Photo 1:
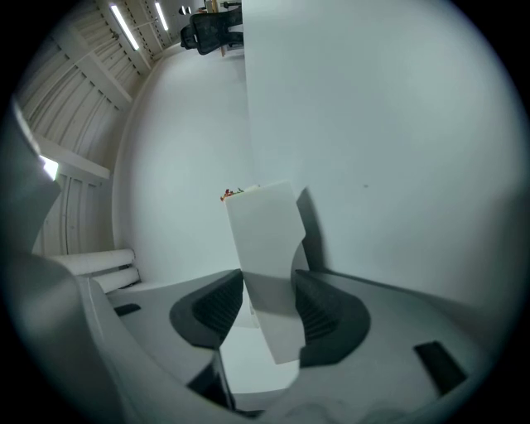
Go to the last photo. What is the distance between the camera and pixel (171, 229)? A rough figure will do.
About 96 cm

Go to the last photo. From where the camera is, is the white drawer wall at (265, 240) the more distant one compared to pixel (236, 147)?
No

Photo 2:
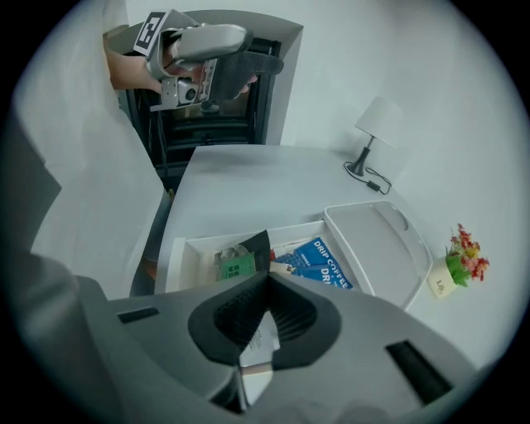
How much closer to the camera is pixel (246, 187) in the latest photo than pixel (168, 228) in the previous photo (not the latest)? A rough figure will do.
62 cm

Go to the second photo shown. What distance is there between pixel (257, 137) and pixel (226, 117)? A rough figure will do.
About 81 cm

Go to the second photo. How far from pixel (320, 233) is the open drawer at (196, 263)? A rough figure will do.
About 21 cm

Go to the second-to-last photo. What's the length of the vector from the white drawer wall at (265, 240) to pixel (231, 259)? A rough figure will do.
About 97 cm

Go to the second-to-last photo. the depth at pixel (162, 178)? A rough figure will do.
About 95 cm

